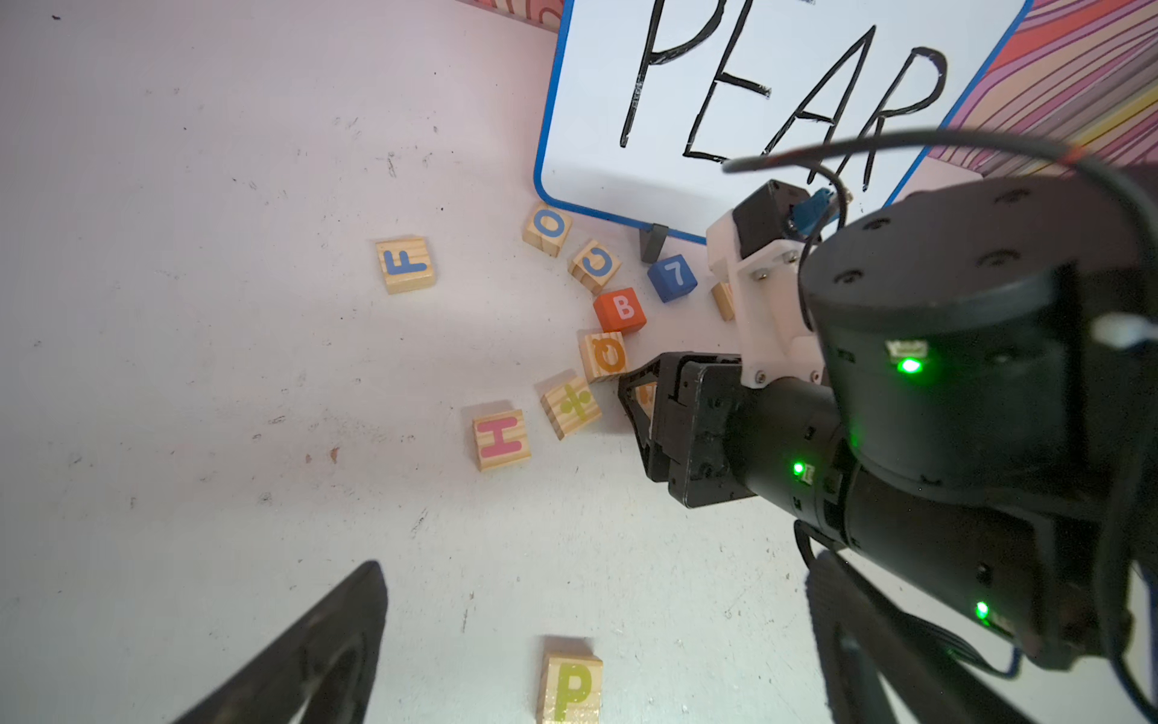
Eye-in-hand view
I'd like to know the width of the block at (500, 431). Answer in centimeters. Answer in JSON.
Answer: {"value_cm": 3.0}
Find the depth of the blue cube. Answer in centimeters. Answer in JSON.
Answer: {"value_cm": 32.4}
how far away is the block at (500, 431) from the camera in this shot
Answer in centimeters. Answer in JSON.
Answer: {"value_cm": 24.1}
